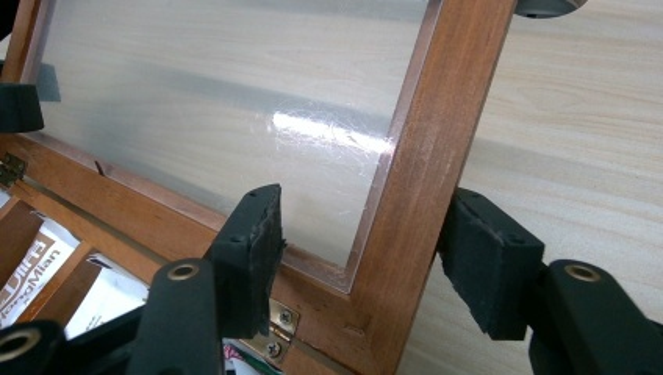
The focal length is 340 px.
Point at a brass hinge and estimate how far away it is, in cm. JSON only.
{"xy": [269, 347], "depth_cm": 8.7}
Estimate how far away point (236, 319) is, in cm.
7.5
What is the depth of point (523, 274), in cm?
6.9
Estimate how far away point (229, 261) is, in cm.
7.1
